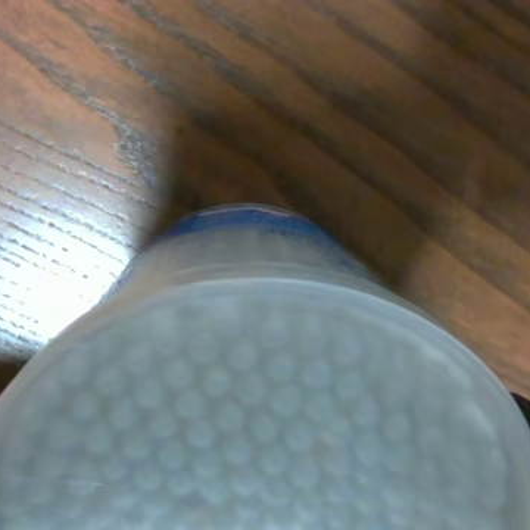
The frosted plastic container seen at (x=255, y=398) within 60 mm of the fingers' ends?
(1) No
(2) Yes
2
